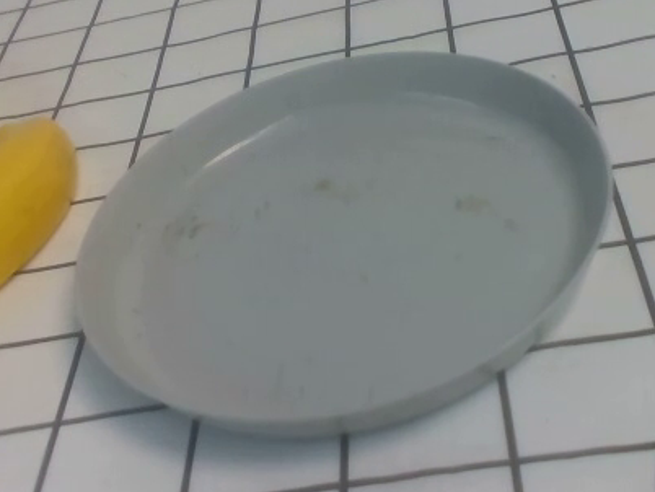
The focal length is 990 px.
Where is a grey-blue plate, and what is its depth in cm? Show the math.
Location: (341, 243)
Opposite edges: (75, 284), (607, 208)
Size in the image = sqrt((607 - 75)^2 + (284 - 208)^2) = 537 px
Physical size ≈ 18.4 cm
Distance from the camera = focal length * physical size / size in the image = 990 * 18.4 / 537 = 33.9 cm
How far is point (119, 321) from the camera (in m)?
0.350
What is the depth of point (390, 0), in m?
0.489
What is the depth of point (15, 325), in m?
0.372
